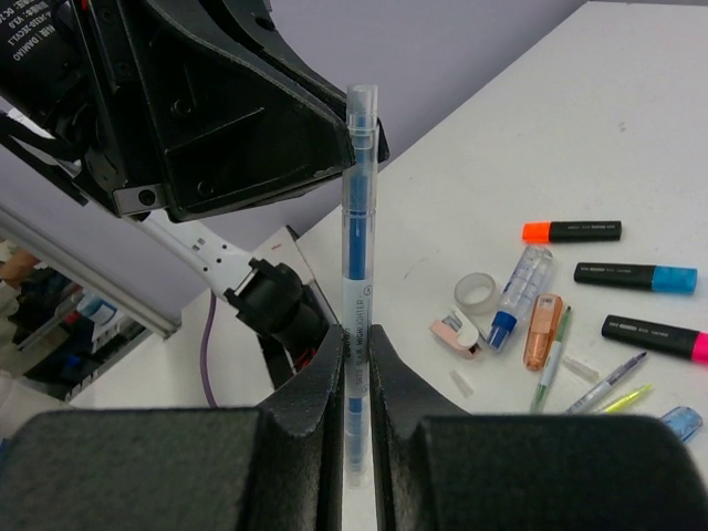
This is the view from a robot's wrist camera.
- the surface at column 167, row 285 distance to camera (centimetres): 82.2
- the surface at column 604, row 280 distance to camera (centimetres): 44.2
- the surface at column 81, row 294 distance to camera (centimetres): 129.6
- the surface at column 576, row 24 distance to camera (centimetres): 76.4
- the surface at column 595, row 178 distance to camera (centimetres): 53.9
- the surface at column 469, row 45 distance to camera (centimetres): 79.6
